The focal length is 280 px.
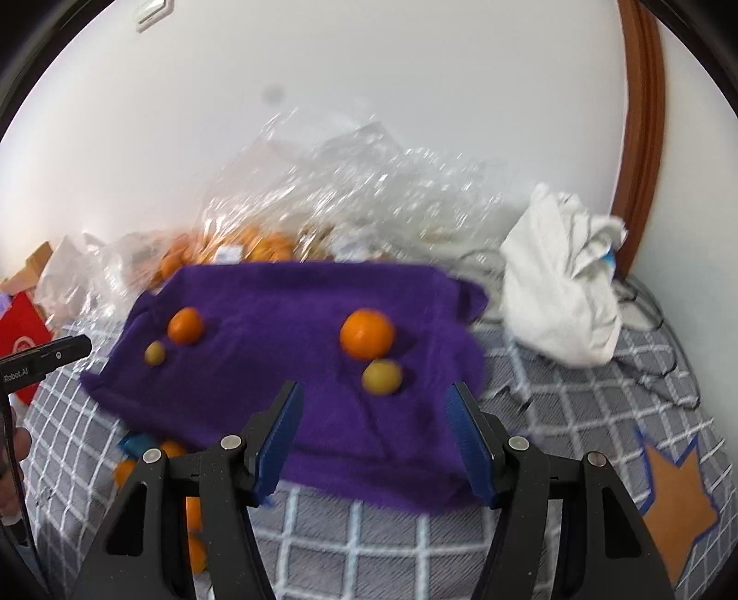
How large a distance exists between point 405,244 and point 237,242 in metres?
0.229

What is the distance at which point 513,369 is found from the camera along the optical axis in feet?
0.707

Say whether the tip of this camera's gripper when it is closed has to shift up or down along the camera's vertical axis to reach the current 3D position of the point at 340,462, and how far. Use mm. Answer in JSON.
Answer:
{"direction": "down", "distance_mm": 47}

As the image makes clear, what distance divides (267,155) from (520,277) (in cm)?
35.0

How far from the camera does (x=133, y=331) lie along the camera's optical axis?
23.1 centimetres

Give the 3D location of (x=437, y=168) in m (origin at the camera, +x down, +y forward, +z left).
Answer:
(-0.179, 0.312, -0.078)

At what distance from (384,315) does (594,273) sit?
230 mm

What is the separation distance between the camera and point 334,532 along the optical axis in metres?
0.139

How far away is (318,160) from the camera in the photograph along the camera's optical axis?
338 mm

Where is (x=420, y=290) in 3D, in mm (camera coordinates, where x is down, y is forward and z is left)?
(-23, 275, -45)

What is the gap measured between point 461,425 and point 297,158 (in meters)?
0.376

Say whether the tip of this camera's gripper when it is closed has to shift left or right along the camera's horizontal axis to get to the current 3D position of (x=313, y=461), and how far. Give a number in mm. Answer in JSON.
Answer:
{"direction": "left", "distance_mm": 36}

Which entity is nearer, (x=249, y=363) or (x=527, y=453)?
(x=527, y=453)

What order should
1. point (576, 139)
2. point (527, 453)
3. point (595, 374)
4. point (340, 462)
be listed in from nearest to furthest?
point (527, 453), point (340, 462), point (595, 374), point (576, 139)

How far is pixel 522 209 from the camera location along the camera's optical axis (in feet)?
1.266

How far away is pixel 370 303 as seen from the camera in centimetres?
28.6

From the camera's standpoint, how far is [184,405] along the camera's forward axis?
0.664 feet

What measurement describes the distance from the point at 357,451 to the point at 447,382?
0.254 ft

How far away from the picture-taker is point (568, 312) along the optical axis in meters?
0.190

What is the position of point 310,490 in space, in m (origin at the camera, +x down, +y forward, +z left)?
(0.118, 0.160, 0.042)

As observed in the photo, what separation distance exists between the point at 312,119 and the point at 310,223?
155mm

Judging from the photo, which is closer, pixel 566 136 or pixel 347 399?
pixel 347 399

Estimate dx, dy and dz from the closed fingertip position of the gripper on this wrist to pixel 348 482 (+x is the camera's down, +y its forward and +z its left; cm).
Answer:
(6.1, 1.5, 1.6)

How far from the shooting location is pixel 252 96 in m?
0.295

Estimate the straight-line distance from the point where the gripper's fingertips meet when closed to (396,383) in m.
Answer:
0.075

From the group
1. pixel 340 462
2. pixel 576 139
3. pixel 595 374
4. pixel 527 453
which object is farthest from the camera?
pixel 576 139
